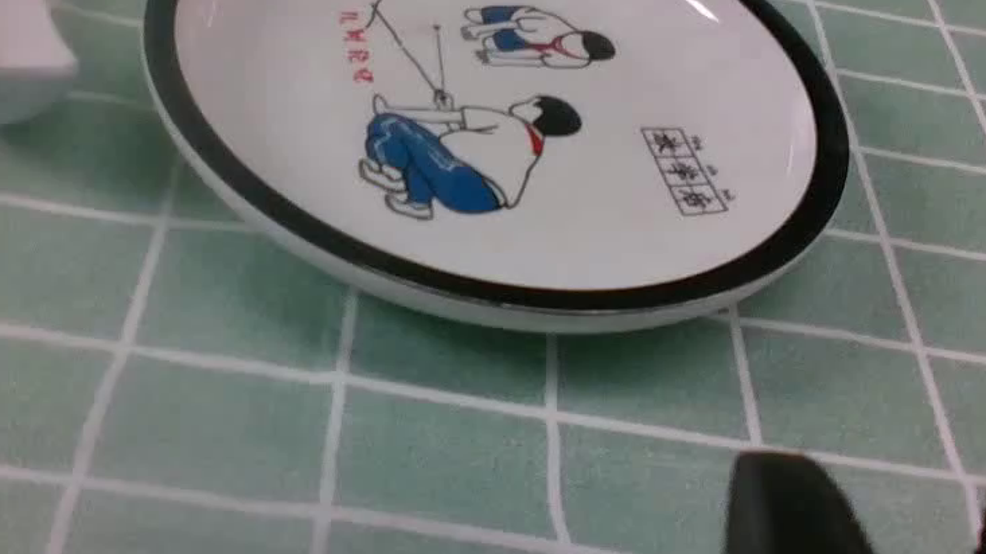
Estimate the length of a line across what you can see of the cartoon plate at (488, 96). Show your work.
Real size ≈ 18.6 cm
Edge pixels: (146, 16), (840, 190)
Size in pixels = √((840 - 146)² + (190 - 16)²) = 715 px
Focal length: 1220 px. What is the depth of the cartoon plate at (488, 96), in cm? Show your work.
Depth = focal length · real size / size in pixels = 1220 · 18.6 / 715 = 31.7 cm
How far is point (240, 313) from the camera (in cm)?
27.7
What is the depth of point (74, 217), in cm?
28.9
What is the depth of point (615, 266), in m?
0.302
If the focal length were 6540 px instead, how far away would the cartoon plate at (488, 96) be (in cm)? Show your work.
Depth = focal length · real size / size in pixels = 6540 · 18.6 / 715 = 170.1 cm
